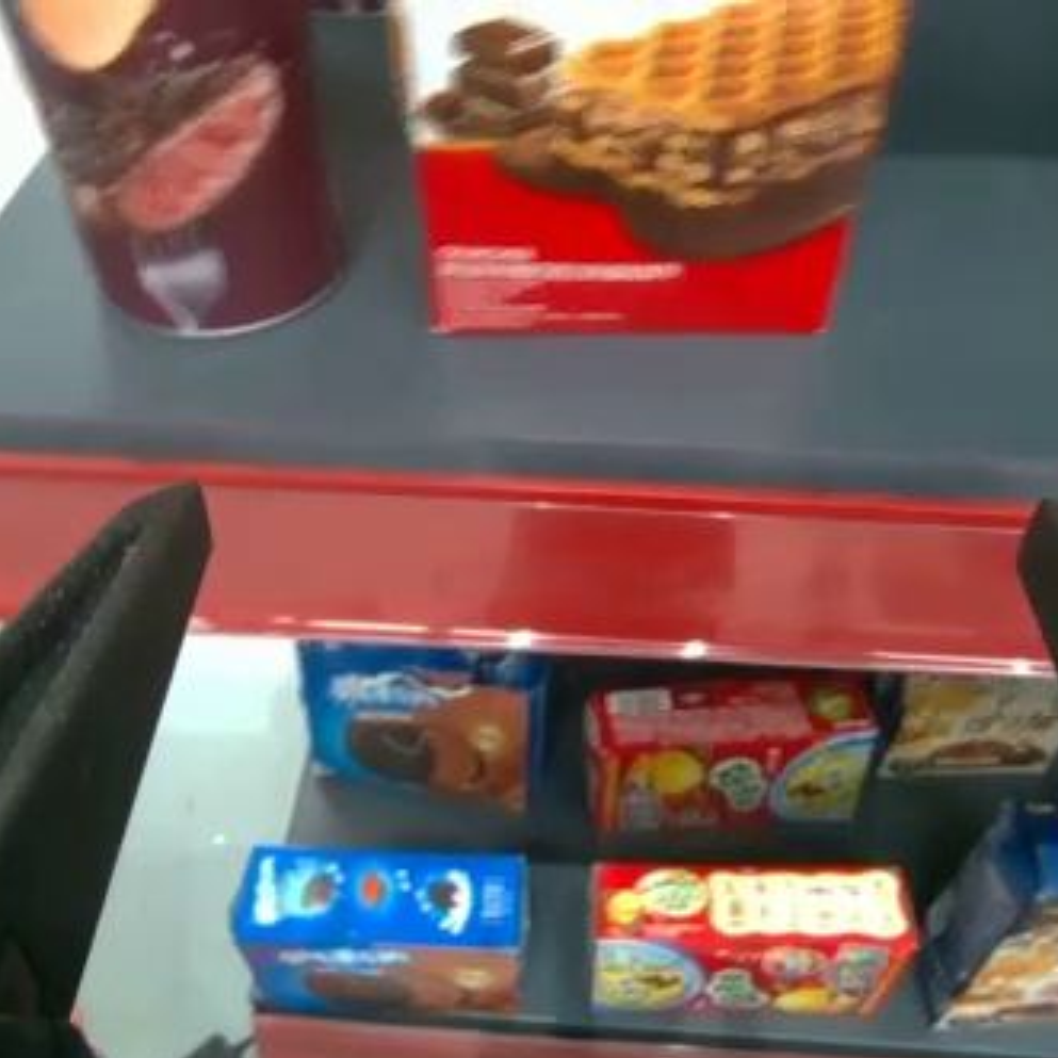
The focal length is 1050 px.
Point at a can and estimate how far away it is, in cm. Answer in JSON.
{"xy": [164, 78], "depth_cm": 20.7}
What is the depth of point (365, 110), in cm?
32.3
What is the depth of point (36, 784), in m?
0.086
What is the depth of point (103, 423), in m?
0.233
